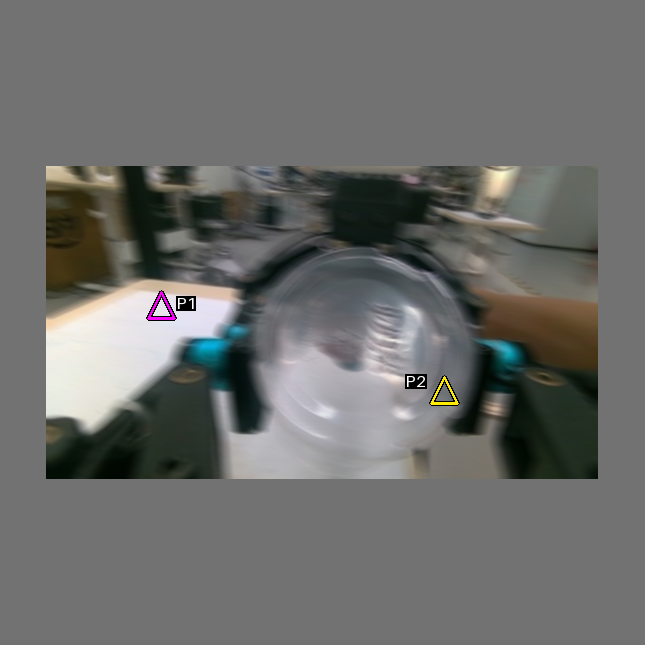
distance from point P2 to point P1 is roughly 0.550 m
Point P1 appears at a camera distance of 0.515 m.
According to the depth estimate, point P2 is 0.077 m from the camera.
